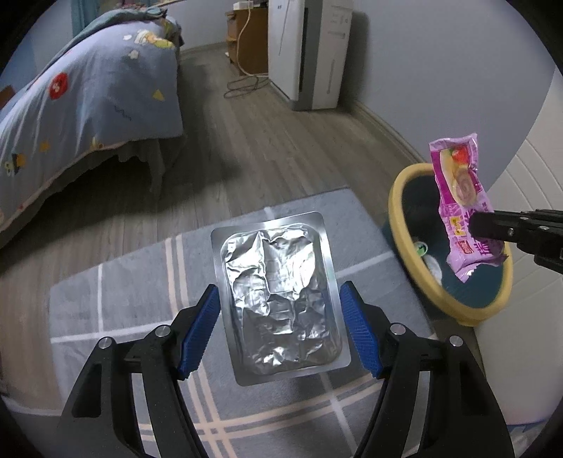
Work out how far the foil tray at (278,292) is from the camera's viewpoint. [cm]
It's about 11.0 centimetres away.
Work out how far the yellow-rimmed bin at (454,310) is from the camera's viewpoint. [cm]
It's about 16.8 centimetres away.
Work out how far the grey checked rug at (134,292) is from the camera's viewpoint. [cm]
It's about 20.6 centimetres away.
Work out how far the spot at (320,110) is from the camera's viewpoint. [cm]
It's about 86.8 centimetres away.
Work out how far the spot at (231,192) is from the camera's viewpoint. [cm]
It's about 58.9 centimetres away.
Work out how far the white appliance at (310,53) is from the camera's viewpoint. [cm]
It's about 62.2 centimetres away.
